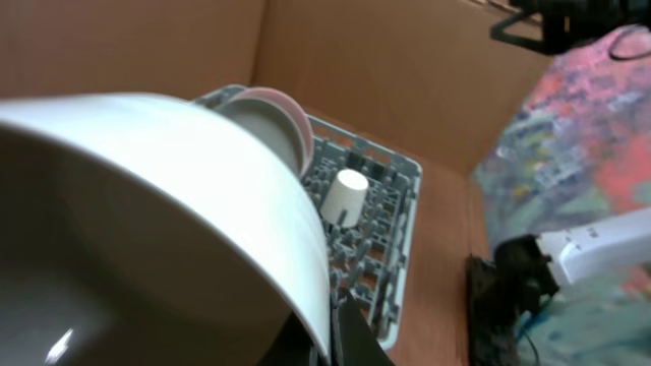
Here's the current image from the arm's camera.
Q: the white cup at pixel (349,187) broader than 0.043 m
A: Yes.
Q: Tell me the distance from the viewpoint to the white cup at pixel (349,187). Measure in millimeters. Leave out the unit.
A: 563
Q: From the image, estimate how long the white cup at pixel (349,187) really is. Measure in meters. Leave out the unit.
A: 0.102
